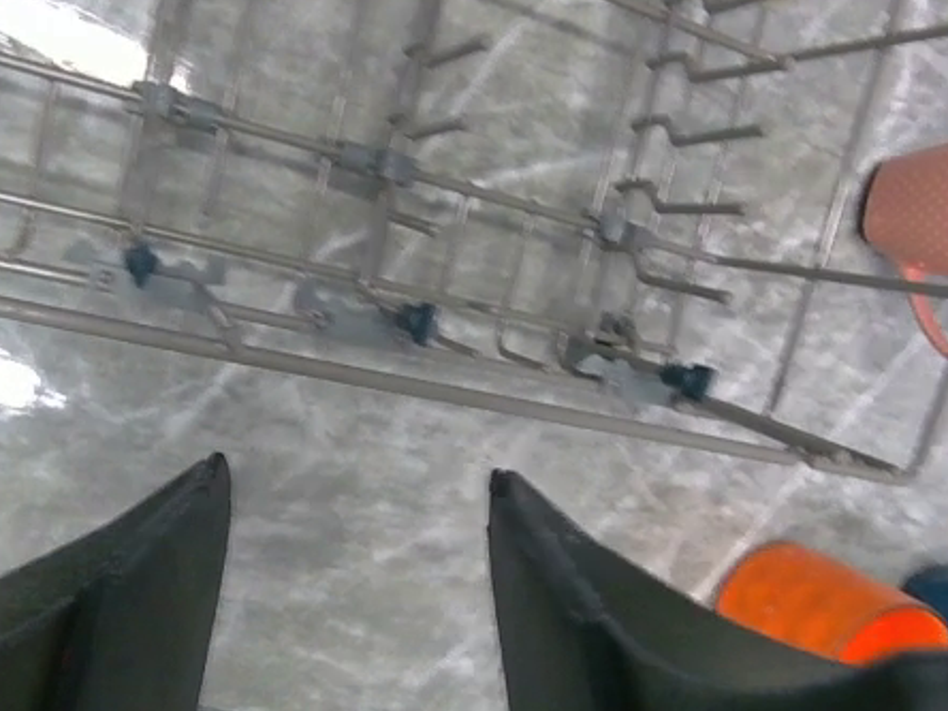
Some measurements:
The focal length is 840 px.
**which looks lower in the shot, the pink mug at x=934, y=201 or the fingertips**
the fingertips

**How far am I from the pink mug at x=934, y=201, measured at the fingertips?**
about 363 millimetres

